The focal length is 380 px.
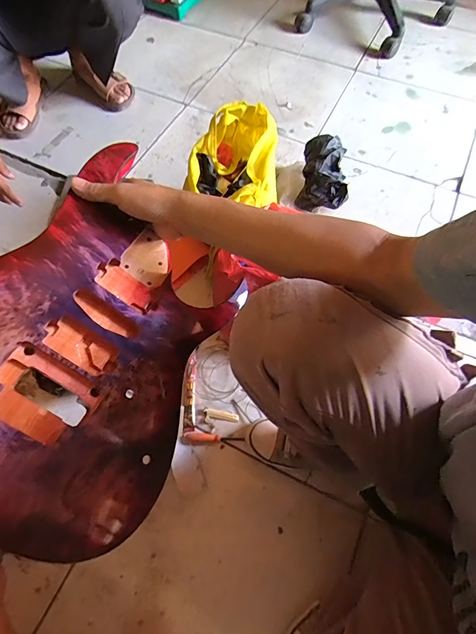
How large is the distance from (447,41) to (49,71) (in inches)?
50.21

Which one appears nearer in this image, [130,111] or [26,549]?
[26,549]

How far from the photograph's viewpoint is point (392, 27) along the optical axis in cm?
117.3

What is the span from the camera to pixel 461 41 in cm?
125.2

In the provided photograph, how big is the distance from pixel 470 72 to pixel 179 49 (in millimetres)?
912

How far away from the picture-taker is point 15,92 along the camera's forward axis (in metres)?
0.935

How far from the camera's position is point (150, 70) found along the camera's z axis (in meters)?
1.152

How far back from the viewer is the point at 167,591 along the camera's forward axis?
1.982ft

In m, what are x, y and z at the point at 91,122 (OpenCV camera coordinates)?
(-0.415, -0.554, 1.059)

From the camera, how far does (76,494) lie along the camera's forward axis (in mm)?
363

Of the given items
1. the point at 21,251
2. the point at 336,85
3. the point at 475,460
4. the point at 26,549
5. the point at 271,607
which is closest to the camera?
the point at 475,460

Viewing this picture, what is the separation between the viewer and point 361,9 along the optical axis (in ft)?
4.151

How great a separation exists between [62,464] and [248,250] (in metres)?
0.291

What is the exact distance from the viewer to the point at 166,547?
2.064 ft

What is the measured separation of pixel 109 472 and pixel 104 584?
36.0 centimetres

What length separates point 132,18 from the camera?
825 millimetres

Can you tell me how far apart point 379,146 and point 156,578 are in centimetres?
111.4

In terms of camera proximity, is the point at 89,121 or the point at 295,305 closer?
the point at 295,305

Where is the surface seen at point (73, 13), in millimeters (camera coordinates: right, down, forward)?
(-392, -722, 878)

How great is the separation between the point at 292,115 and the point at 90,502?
3.555 ft

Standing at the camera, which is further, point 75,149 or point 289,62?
point 289,62

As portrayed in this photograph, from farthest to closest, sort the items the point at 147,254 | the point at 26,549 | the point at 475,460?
the point at 147,254 > the point at 26,549 > the point at 475,460

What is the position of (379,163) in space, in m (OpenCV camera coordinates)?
(0.378, -0.412, 1.009)
